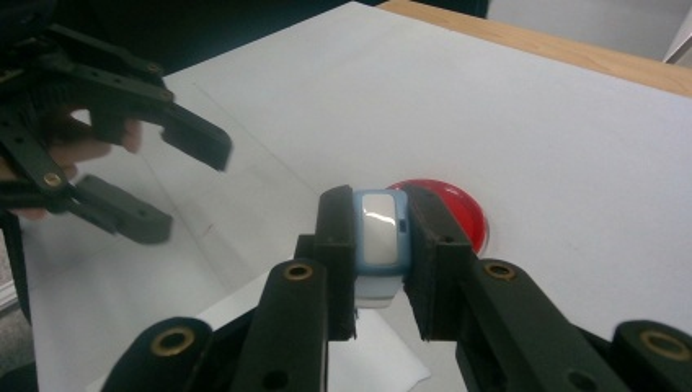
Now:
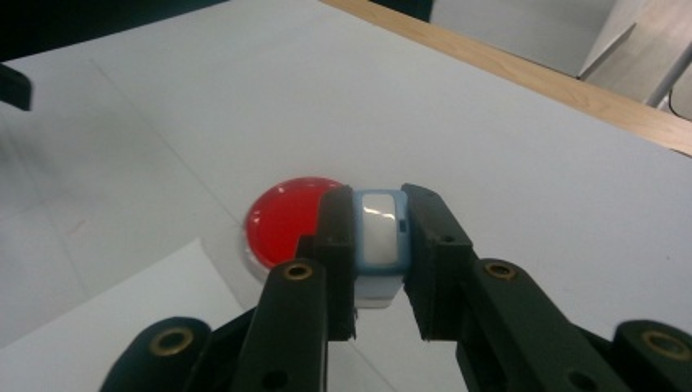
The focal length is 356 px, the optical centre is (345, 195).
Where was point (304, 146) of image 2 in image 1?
[401, 150]
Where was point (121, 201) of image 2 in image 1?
[242, 207]
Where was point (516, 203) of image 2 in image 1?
[635, 199]
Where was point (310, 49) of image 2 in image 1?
[391, 59]
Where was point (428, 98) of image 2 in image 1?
[519, 98]
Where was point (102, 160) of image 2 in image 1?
[218, 171]
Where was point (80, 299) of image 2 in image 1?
[222, 293]
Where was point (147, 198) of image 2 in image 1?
[264, 203]
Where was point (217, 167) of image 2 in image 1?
[322, 173]
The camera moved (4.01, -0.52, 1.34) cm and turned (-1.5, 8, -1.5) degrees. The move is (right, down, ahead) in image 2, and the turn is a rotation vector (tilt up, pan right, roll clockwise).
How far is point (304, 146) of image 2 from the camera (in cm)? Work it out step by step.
Match in image 1: (401, 150)
Lens distortion: small
With the camera's turn undone = (401, 150) rotated by (1.5, -8, 1.5) degrees = (352, 142)
Parallax in x = 352 - 304 = 48 px
Pixels from centre = 352 - 345 = 7 px
Depth = (focal length × move right - pixels from centre × move ahead) / parallax = (356 × 4.01 - 7 × 1.34) / 48 = (1427.56 - 9.38) / 48 = 1418.18 / 48 = 29.5 cm
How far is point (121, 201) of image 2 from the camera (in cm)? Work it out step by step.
Match in image 1: (242, 207)
Lens distortion: small
With the camera's turn undone = (242, 207) rotated by (1.5, -8, 1.5) degrees = (185, 195)
Parallax in x = 185 - 121 = 64 px
Pixels from centre = 185 - 345 = -160 px
Depth = (focal length × move right - pixels from centre × move ahead) / parallax = (356 × 4.01 - (-160) × 1.34) / 64 = (1427.56 - (-214.4)) / 64 = 1641.96 / 64 = 25.7 cm
